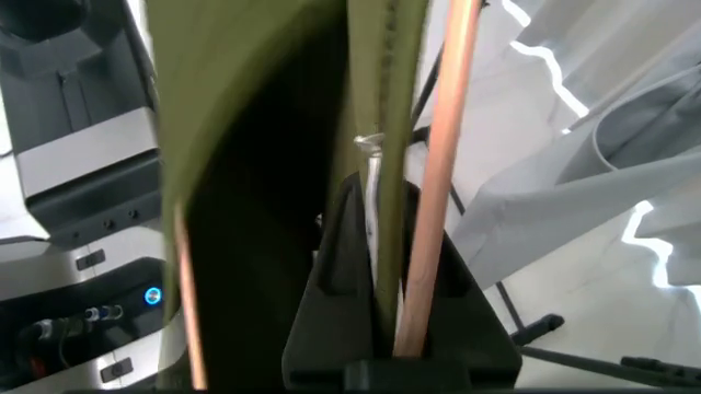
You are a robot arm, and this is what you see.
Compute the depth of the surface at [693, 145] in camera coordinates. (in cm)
29.4

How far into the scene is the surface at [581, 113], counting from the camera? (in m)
1.310

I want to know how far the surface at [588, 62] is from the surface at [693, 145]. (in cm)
116.5

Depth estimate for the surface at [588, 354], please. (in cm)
105.8

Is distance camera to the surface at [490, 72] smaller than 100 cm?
nope

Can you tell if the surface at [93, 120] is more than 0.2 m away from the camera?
yep

